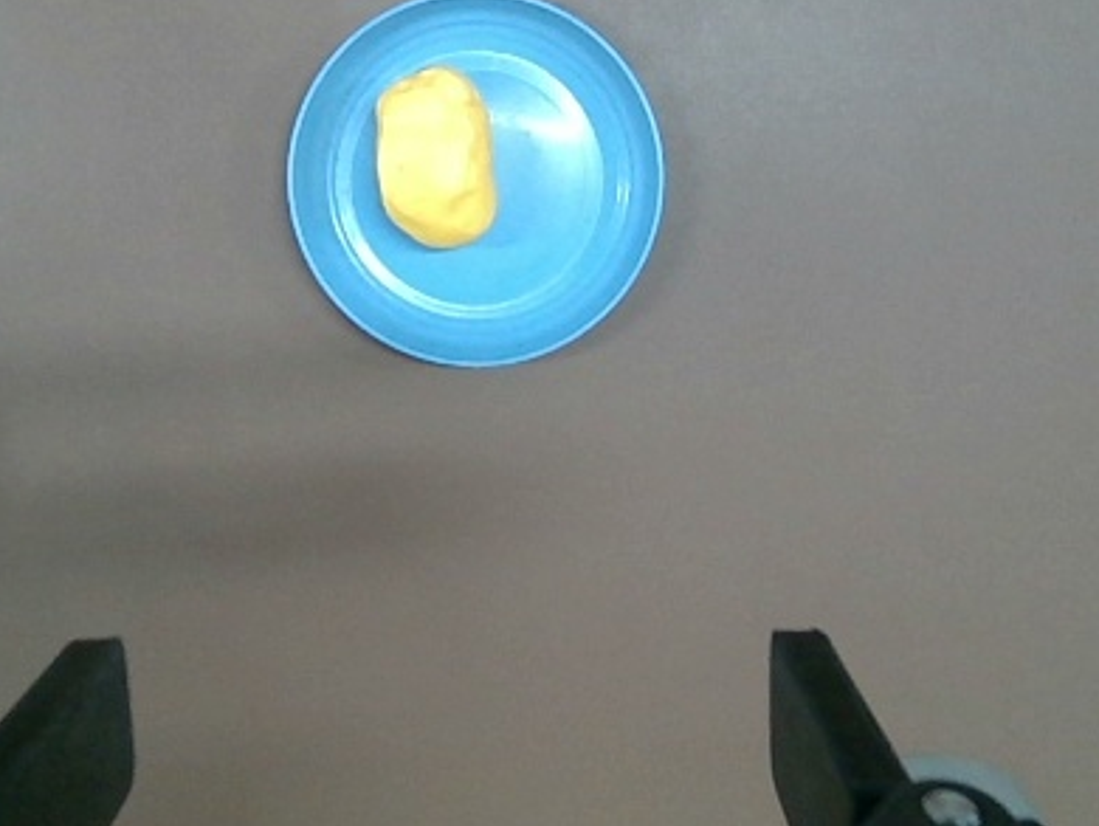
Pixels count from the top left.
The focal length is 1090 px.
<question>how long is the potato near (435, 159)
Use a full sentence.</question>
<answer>The longest side of the potato near (435, 159) is approximately 8.9 cm.</answer>
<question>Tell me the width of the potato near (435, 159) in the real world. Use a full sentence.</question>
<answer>Edge to edge, the potato near (435, 159) spans 5.8 cm.</answer>
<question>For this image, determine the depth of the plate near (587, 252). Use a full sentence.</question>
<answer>The plate near (587, 252) is at a depth of 58.3 cm.</answer>
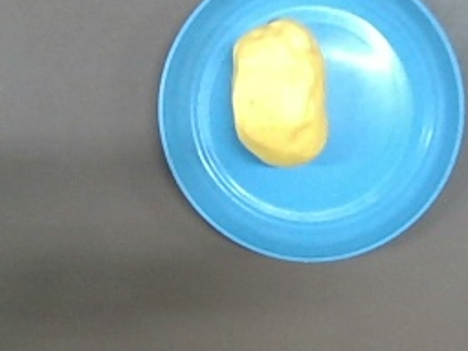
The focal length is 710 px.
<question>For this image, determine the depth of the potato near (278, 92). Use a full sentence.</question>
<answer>The potato near (278, 92) is at a depth of 42.6 cm.</answer>
